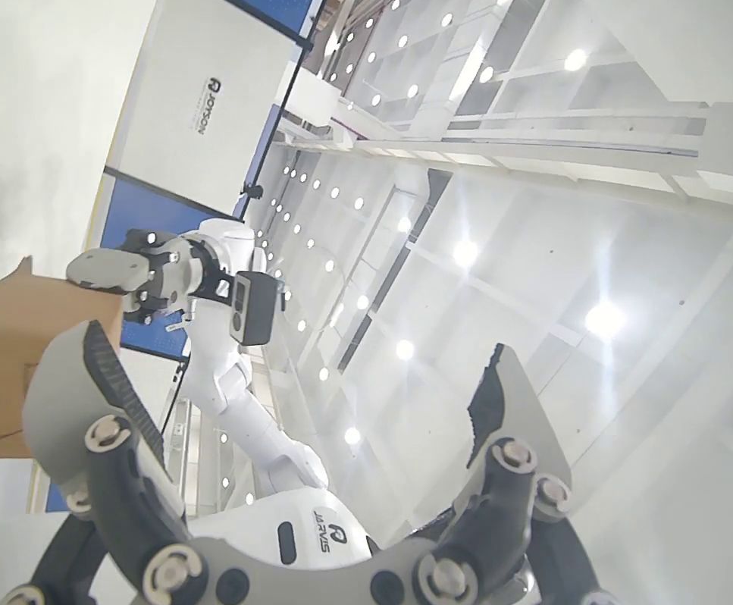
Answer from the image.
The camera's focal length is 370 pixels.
What's the depth of pixel x=42, y=61 in this frame in m? Digits only. 0.30
Nearer to camera: pixel x=180, y=1, or pixel x=411, y=403? pixel x=180, y=1
Is pixel x=288, y=479 or pixel x=655, y=399 the nearer one? pixel x=288, y=479
